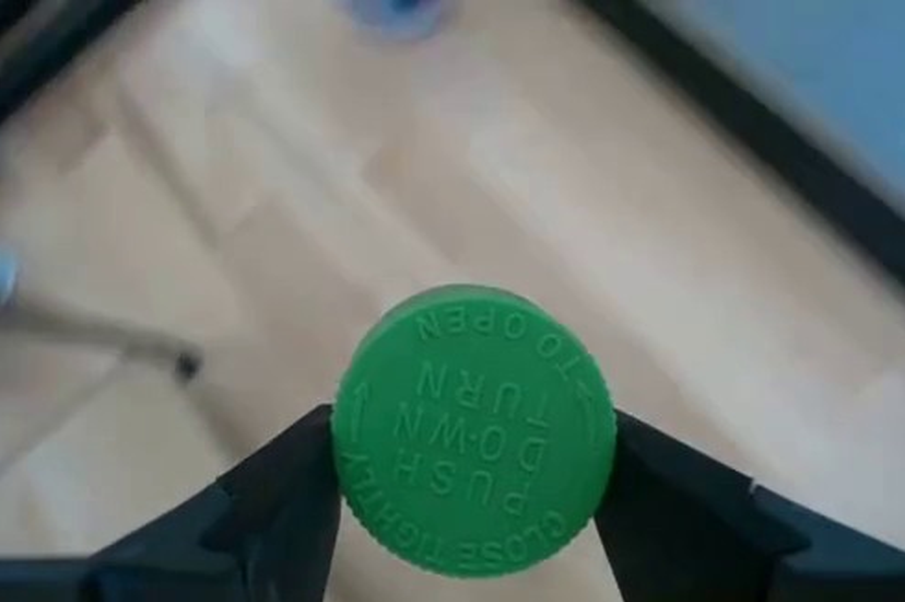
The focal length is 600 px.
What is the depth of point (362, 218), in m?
0.327
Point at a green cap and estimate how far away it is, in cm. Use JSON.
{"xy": [474, 415], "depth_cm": 9.2}
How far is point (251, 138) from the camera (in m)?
0.349
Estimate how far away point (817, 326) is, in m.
0.274
